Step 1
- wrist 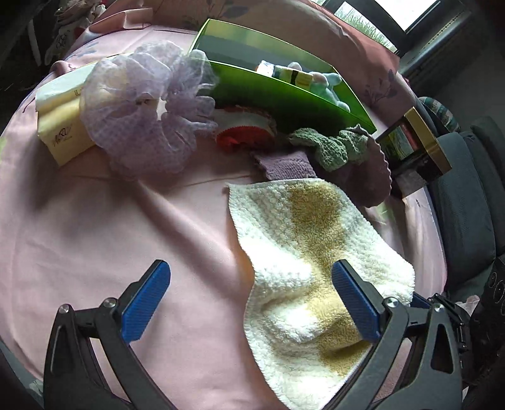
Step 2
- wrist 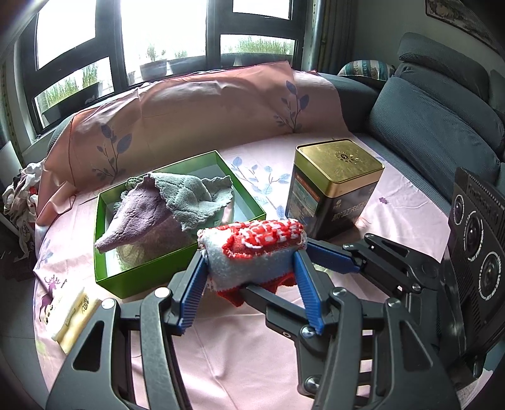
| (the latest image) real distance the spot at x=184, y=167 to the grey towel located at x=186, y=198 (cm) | 18.0 |
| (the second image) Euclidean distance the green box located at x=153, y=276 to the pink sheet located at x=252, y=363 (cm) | 18.2 |
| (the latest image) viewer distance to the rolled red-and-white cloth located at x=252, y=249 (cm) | 10.6 |
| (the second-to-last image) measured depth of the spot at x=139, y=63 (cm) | 9.2 |
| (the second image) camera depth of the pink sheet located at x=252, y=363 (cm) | 18.9 |
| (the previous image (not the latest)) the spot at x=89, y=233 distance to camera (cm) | 10.6 |
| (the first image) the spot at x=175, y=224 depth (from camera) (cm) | 13.7 |
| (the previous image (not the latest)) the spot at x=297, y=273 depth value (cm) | 14.1 |
